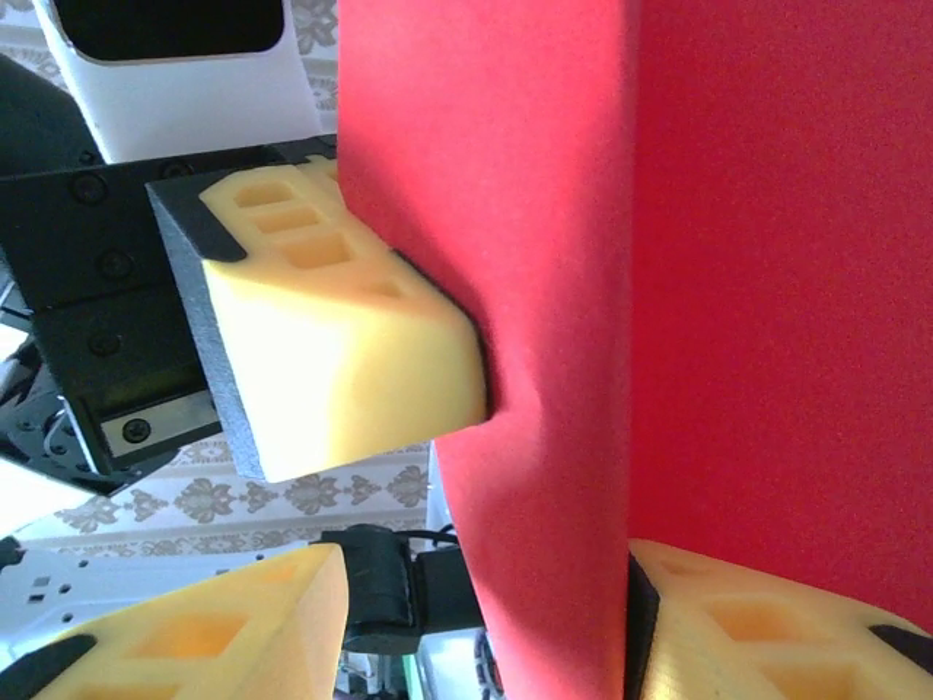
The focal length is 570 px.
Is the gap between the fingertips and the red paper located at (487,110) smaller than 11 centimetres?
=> yes
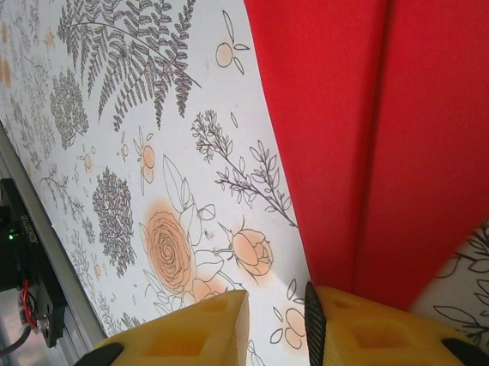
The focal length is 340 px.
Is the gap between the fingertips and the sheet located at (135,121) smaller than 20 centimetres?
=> yes
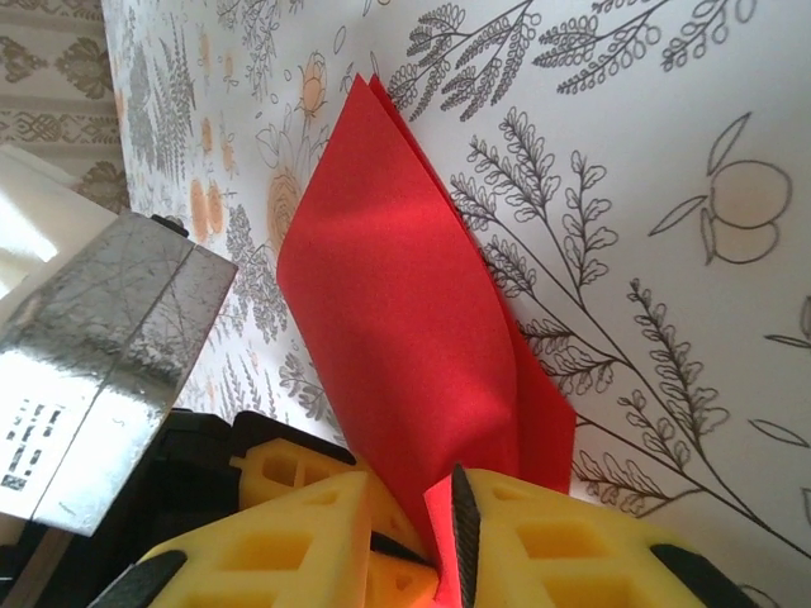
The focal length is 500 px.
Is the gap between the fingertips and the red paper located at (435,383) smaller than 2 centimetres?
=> no
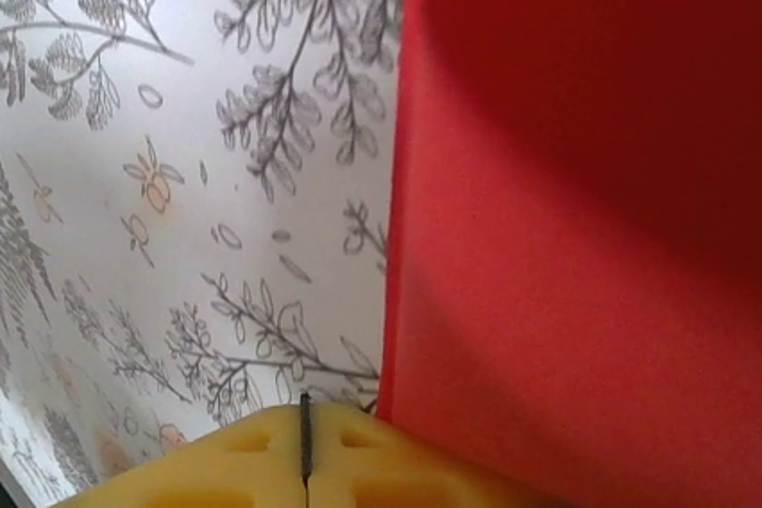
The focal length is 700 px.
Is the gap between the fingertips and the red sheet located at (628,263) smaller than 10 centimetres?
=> yes
